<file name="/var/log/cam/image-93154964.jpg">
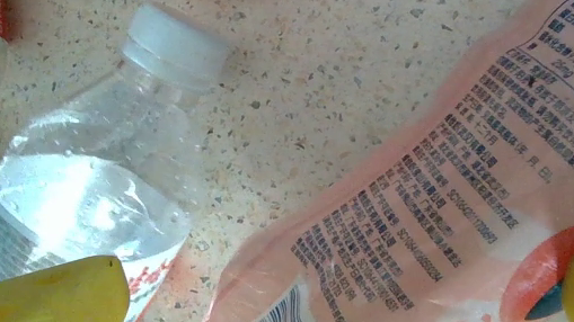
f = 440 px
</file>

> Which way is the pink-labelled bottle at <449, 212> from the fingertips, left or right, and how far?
0.9 inches to the right
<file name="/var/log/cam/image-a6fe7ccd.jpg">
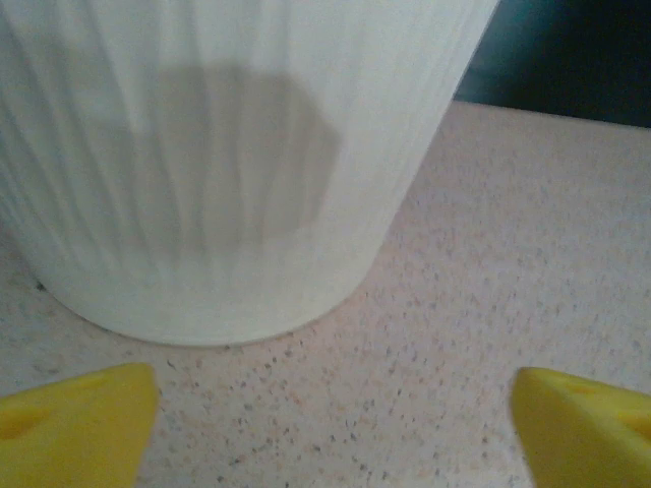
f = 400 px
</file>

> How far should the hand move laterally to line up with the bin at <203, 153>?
1.5 inches to the left
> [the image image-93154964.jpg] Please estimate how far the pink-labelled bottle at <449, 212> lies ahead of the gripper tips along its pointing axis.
0.3 inches
